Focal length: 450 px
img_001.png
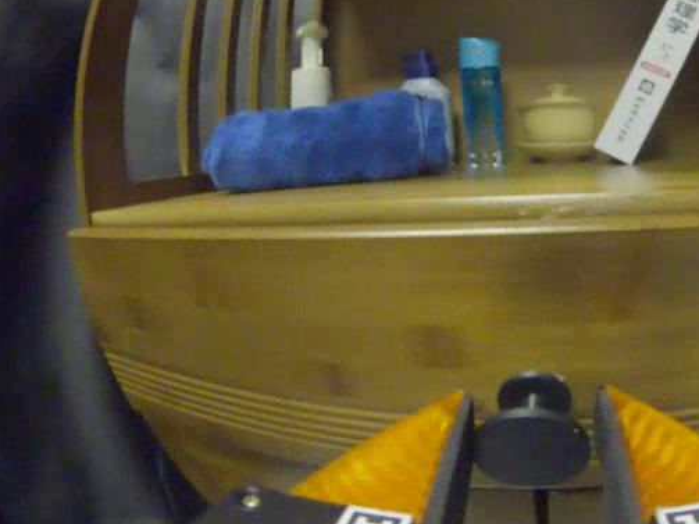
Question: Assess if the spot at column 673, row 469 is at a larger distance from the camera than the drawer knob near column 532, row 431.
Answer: No

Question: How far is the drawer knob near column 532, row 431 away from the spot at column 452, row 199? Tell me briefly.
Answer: About 10.1 cm, straight-line.

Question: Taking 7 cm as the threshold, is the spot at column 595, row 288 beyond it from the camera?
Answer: Yes

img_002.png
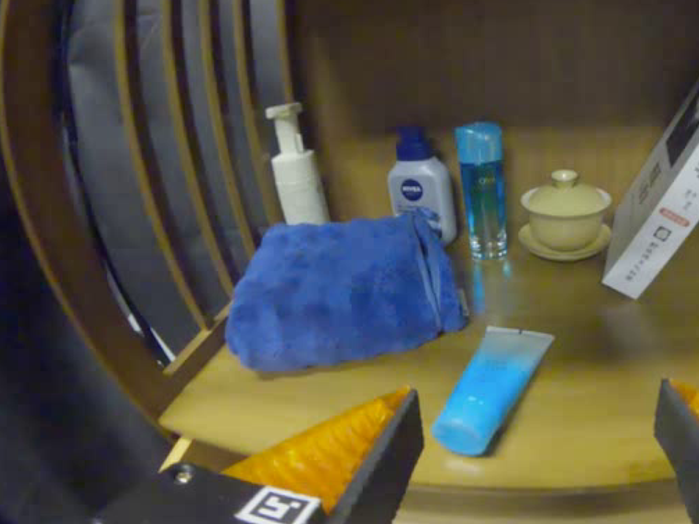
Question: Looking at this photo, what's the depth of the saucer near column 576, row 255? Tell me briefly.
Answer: Roughly 36.5 cm from the viewpoint.

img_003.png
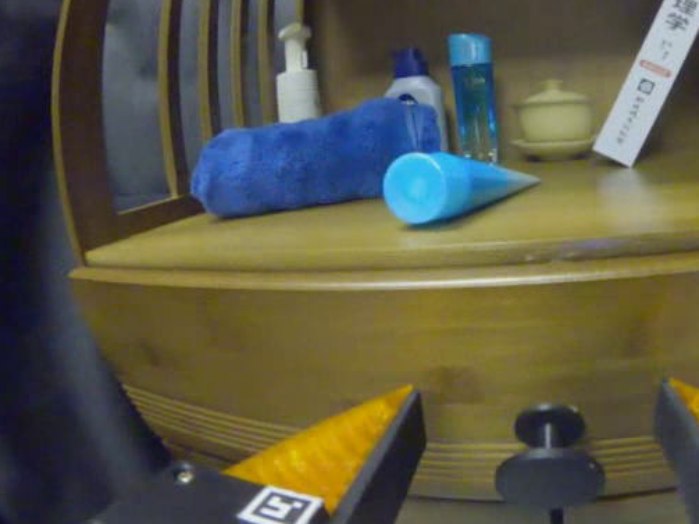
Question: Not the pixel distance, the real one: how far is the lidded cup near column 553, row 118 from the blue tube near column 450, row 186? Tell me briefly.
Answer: Roughly 23.0 cm in a straight line.

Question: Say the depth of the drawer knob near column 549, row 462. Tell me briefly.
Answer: 12.0 cm or so.

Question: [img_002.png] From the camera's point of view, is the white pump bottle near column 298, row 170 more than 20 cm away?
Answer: Yes

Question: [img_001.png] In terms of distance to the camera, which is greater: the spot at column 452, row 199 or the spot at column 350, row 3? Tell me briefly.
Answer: The spot at column 350, row 3.

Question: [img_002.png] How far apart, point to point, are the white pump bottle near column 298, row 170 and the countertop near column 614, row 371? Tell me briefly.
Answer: 34.5 cm or so.

